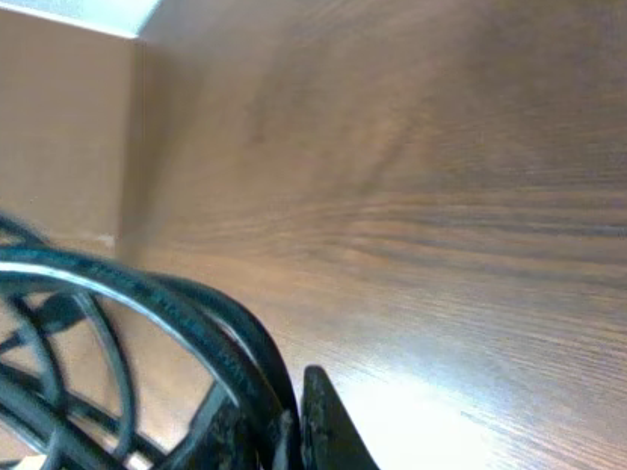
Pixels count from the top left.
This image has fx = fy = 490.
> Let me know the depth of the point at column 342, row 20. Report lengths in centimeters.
34.9 cm
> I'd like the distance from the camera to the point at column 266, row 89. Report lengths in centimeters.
44.4 cm
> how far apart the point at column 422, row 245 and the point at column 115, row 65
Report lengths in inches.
35.7 in
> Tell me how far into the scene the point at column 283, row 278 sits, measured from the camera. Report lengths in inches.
15.6 in
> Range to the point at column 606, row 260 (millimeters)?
191 mm
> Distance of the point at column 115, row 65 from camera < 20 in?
no
